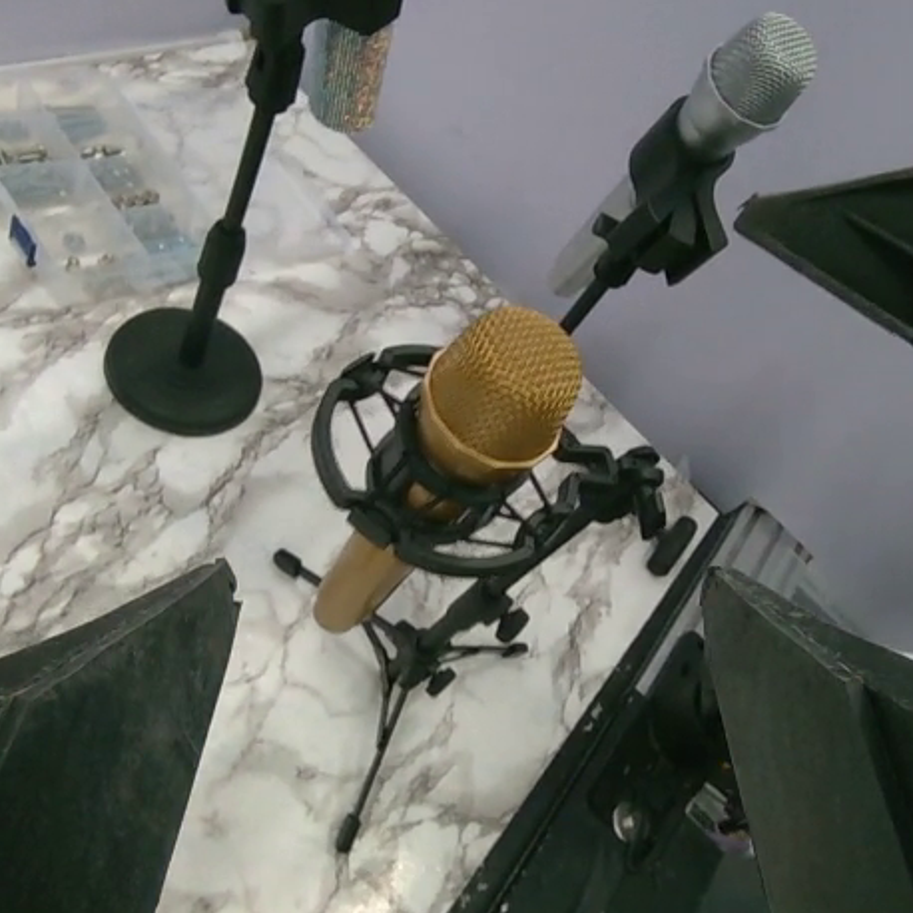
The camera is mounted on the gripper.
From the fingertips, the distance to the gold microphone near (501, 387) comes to 9.4cm.
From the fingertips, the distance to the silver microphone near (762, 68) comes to 32.9cm.
